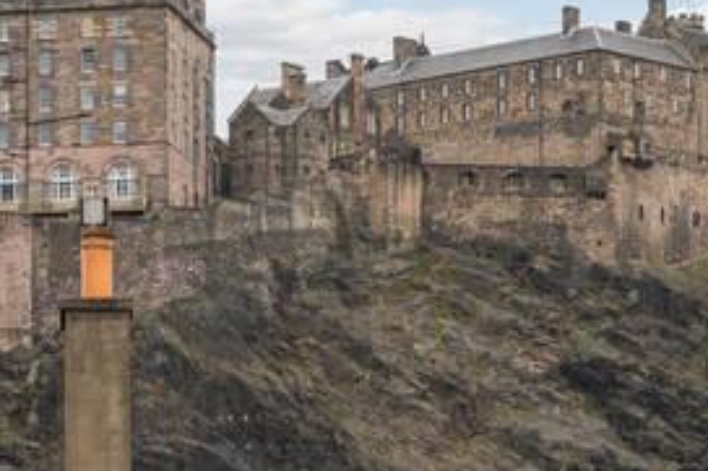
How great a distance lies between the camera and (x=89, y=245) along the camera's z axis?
61.5 ft

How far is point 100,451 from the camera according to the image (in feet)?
58.6

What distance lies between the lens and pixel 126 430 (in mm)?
18003

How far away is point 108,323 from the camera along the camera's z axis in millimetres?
17939

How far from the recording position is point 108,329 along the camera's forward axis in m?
17.9

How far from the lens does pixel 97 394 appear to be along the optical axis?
1788cm
